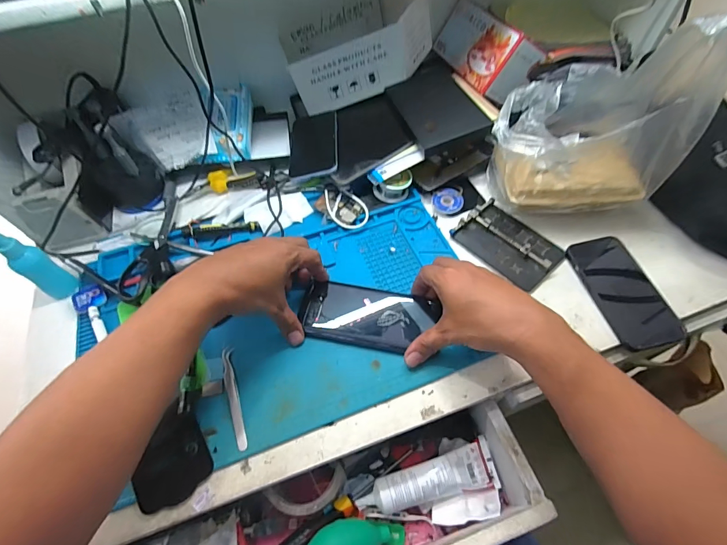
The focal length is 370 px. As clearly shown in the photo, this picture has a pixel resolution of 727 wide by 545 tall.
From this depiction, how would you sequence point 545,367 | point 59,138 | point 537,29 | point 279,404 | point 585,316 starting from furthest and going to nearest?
point 537,29 > point 59,138 > point 585,316 > point 279,404 > point 545,367

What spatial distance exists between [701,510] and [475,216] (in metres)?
0.365

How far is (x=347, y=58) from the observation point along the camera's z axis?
55.8cm

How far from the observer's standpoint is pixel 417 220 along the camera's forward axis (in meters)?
0.535

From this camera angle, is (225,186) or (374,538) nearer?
(374,538)

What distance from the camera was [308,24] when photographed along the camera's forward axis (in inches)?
23.46

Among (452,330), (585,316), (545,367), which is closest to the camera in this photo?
(545,367)

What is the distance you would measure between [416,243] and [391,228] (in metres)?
0.043

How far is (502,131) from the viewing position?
0.453m

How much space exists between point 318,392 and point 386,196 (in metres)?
0.299

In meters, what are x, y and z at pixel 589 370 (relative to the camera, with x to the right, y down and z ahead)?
(0.184, 0.080, 0.305)

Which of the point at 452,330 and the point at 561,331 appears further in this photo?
the point at 452,330

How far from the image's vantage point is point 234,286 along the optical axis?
0.346 metres

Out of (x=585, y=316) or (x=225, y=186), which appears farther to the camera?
(x=225, y=186)

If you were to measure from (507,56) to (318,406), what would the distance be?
1.880ft

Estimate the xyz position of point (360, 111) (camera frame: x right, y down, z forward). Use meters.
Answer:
(-0.005, -0.271, 0.630)

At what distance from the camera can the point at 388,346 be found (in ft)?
1.410

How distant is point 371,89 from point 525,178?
0.289 m

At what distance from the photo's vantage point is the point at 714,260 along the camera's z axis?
48.1cm

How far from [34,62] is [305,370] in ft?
1.652

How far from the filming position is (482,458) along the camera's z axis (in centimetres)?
44.0

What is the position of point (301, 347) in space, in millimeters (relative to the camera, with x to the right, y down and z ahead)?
(-72, 87, 436)

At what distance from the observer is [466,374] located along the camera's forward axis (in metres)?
0.418
